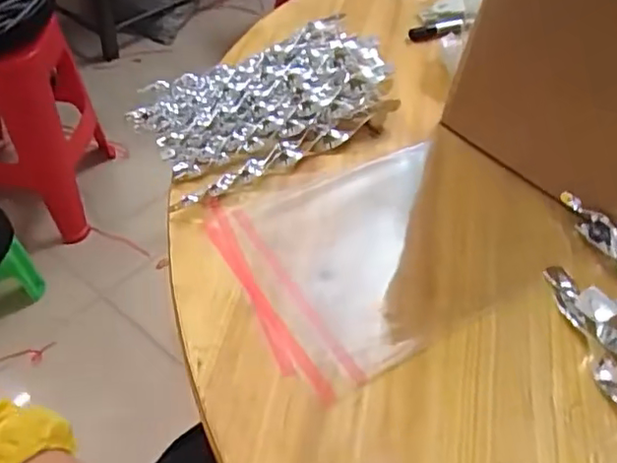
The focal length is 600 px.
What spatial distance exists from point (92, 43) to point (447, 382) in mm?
1978

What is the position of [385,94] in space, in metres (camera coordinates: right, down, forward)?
(0.093, -0.167, 0.733)

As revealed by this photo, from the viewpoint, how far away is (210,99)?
65.9 cm

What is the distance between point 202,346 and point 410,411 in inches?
6.96

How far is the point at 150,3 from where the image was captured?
2.270 meters

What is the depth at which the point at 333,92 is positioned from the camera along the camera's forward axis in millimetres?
705

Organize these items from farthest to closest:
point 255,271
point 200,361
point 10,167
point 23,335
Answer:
1. point 10,167
2. point 23,335
3. point 255,271
4. point 200,361

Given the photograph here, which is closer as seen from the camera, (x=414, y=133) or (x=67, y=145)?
(x=414, y=133)

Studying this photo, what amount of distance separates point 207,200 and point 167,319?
0.919m

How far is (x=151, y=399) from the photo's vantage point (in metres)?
1.422

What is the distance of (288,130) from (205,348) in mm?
286

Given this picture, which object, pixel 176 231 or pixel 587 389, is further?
pixel 176 231

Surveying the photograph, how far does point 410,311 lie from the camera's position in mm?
548

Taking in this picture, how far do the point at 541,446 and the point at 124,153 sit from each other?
66.77 inches

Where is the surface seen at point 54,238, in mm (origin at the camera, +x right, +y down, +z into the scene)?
(-640, 18, 1516)

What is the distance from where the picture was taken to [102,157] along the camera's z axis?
178.7 cm

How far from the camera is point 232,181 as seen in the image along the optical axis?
62.8cm

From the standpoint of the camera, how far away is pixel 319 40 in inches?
29.73

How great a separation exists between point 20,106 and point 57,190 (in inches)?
9.37

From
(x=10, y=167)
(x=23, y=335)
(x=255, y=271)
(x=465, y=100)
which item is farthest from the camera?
(x=10, y=167)

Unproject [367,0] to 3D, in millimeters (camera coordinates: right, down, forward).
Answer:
(95, -372, 973)

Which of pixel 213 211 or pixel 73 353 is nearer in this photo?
pixel 213 211

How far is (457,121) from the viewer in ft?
2.394
